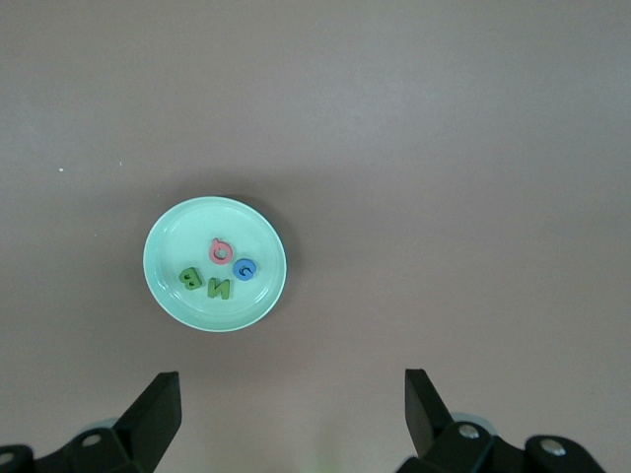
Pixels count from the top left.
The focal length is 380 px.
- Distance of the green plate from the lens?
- 53.6 cm
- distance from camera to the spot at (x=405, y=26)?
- 48.3 cm
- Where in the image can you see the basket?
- basket not found
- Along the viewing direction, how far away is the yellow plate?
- yellow plate not visible
